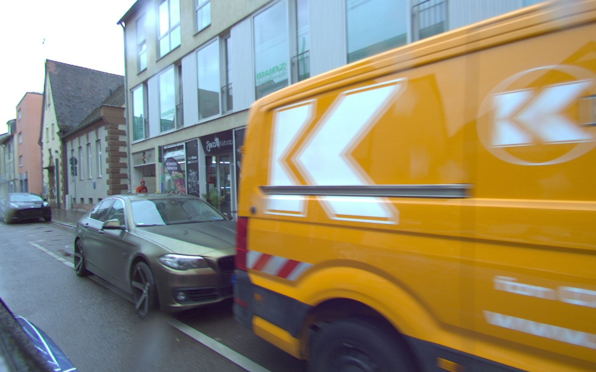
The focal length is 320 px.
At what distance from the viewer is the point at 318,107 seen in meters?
2.00

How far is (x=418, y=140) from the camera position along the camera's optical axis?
1599mm

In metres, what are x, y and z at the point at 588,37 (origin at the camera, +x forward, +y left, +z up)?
(1.28, -1.16, 0.58)

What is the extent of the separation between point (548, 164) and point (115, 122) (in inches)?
825

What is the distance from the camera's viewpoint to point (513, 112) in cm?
142

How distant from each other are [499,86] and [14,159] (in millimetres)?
58182

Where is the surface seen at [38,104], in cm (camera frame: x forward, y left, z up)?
(3476, 2823, 869)

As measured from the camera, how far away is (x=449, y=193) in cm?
148

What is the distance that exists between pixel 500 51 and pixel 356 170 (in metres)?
0.86

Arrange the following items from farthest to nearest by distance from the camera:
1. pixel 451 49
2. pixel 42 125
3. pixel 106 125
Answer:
1. pixel 42 125
2. pixel 106 125
3. pixel 451 49

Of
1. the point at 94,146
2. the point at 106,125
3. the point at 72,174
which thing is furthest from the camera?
the point at 72,174

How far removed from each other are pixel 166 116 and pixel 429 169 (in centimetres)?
1342

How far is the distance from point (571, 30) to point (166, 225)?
19.0ft

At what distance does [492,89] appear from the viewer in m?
1.48

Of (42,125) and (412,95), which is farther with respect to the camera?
(42,125)

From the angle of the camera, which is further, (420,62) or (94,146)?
(94,146)

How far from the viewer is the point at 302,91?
2.31 metres

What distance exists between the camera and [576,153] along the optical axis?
1.27 meters

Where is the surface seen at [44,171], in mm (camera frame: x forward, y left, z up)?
(29672, 23503, 1337)

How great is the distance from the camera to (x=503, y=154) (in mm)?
1414

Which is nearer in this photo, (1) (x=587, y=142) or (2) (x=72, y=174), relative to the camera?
(1) (x=587, y=142)

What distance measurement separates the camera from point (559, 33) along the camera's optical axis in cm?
135

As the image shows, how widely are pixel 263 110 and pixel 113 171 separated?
18.8 meters
